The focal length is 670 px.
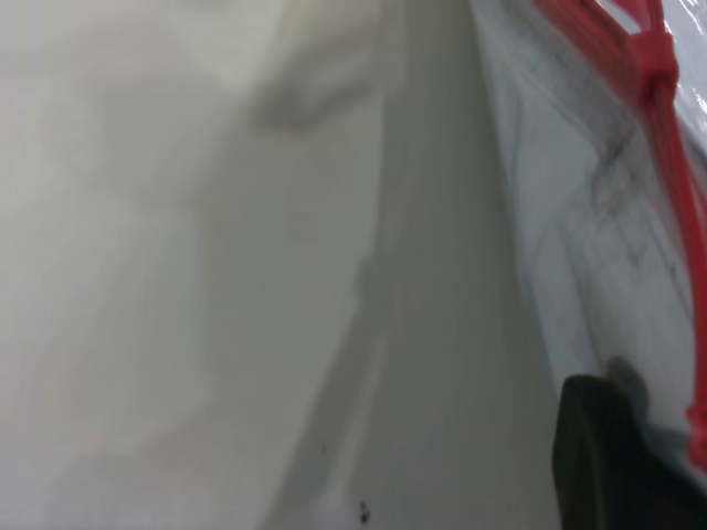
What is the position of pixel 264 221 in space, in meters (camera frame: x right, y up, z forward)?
(-0.025, 0.014, 0.178)

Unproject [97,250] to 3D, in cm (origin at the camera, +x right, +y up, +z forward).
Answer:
(-6.1, 0.5, 15.9)

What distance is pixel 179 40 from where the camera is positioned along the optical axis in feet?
0.629

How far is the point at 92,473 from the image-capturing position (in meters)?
0.141

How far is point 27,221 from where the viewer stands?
155 mm

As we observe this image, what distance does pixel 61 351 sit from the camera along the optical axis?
0.486 ft

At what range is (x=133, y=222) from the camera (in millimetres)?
165

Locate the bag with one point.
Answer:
(574, 220)

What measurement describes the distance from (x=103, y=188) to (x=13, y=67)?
0.121 ft

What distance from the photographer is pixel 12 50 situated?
169 mm

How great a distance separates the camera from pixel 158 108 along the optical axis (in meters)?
0.181

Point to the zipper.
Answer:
(663, 131)

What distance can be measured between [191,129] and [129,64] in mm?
24

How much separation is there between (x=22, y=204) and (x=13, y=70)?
0.037 meters

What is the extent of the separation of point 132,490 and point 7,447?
2.6cm

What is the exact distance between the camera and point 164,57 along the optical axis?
0.615 feet
